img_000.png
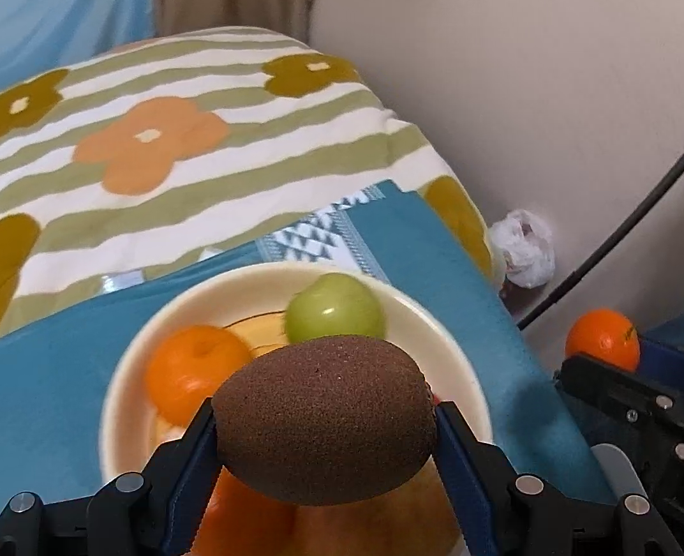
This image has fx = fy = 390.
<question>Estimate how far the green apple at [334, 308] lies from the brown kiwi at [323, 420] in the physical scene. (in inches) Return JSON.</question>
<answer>{"answer_in": 4.1}</answer>
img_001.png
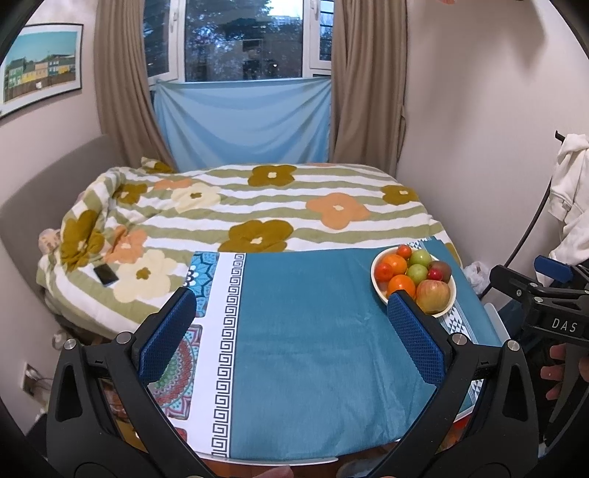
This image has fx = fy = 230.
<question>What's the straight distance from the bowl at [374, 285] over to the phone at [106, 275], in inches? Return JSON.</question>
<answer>{"answer_in": 35.0}</answer>
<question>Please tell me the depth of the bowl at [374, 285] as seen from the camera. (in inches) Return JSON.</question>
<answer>{"answer_in": 15.8}</answer>
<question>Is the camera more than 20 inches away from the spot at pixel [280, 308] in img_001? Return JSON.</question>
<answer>{"answer": false}</answer>
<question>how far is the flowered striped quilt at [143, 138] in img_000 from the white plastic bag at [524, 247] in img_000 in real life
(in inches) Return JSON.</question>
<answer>{"answer_in": 29.3}</answer>
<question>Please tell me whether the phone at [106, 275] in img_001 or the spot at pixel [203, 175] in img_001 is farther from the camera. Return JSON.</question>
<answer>{"answer": "spot at pixel [203, 175] in img_001"}</answer>
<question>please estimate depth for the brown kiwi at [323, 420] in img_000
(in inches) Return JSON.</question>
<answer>{"answer_in": 3.5}</answer>
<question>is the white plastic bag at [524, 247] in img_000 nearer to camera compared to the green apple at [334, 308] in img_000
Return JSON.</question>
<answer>{"answer": false}</answer>
